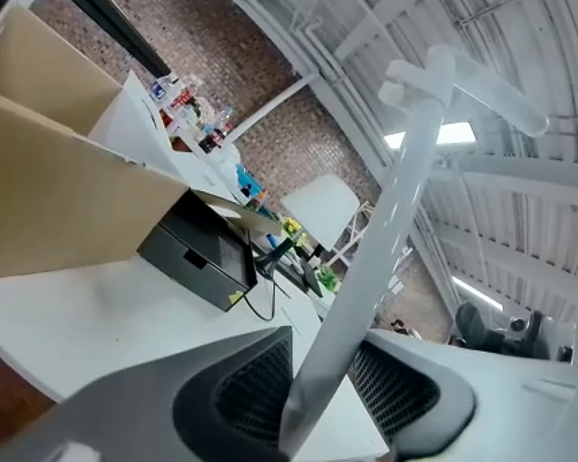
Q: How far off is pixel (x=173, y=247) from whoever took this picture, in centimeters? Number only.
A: 27.4
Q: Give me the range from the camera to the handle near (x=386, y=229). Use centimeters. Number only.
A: 9.1
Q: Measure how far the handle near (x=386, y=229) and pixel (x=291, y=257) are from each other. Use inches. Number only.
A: 42.3
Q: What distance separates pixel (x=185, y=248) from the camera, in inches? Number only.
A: 11.1
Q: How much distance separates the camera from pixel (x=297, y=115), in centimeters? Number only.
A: 277.4
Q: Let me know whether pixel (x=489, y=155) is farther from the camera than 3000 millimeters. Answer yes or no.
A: no
